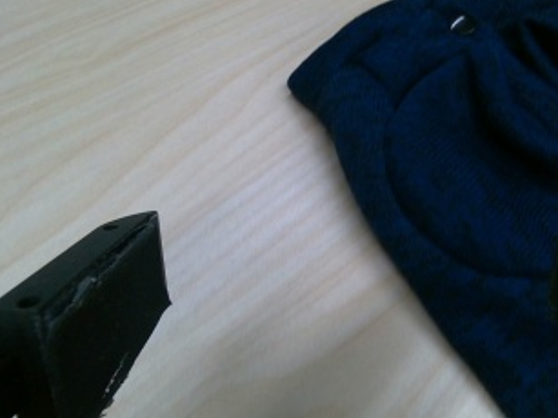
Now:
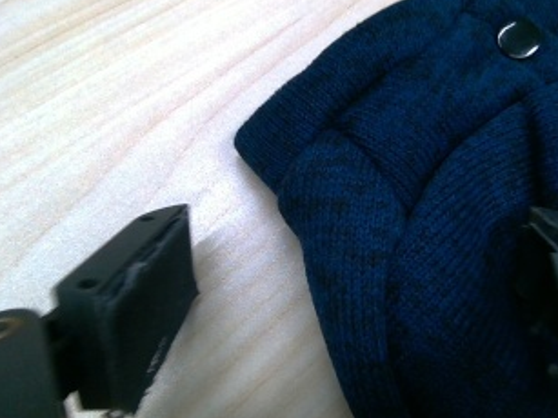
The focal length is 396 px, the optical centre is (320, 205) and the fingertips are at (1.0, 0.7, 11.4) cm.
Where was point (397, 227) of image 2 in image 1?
[390, 108]
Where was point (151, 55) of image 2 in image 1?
[230, 40]
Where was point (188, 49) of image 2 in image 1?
[253, 37]
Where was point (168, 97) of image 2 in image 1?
[241, 63]
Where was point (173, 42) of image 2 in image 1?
[243, 33]
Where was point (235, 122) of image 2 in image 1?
[286, 74]
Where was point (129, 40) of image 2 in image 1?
[216, 31]
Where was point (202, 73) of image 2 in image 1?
[264, 50]
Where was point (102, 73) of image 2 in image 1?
[199, 49]
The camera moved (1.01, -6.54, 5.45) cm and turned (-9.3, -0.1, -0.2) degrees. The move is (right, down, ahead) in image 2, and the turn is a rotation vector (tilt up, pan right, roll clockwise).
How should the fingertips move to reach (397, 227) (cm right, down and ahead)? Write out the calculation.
Same point in image 1: (390, 108)
Lens distortion: small
Without the rotation = (390, 108) rotated by (9.3, 0.1, 0.2) degrees = (395, 37)
Disparity in y = 37 - 227 = -190 px
Pixels from centre = 37 - 205 = -168 px
Depth = (focal length * move down - pixels from centre * move ahead) / disparity = (396 * (-6.54) - (-168) * 5.45) / (-190) = (-2589.84 - (-915.6)) / (-190) = -1674.24 / (-190) = 8.8 cm
Right of the camera = (x - centre x) * depth / focal length = (397 - 320) * 8.8 / 396 = 1.7 cm
Down from the camera = (y - centre y) * depth / focal length = (227 - 205) * 8.8 / 396 = 0.5 cm
Offset = (right, down, depth) - fingertips = (1.7, 0.5, 8.8) - (1.0, 0.7, 11.4) = (0.7, -0.2, -2.6) cm
Between the fingers? maybe
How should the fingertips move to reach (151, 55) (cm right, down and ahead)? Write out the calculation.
Same point in image 1: (230, 40)
Lens distortion: small
Without the rotation = (230, 40) rotated by (9.3, 0.1, 0.2) degrees = (224, -42)
Disparity in y = -42 - 55 = -97 px
Pixels from centre = -42 - 205 = -247 px
Depth = (focal length * move down - pixels from centre * move ahead) / disparity = (396 * (-6.54) - (-247) * 5.45) / (-97) = (-2589.84 - (-1346.15)) / (-97) = -1243.69 / (-97) = 12.8 cm
Right of the camera = (x - centre x) * depth / focal length = (151 - 320) * 12.8 / 396 = -5.5 cm
Down from the camera = (y - centre y) * depth / focal length = (55 - 205) * 12.8 / 396 = -4.8 cm
Offset = (right, down, depth) - fingertips = (-5.5, -4.8, 12.8) - (1.0, 0.7, 11.4) = (-6.5, -5.5, 1.4) cm
Between the fingers? no
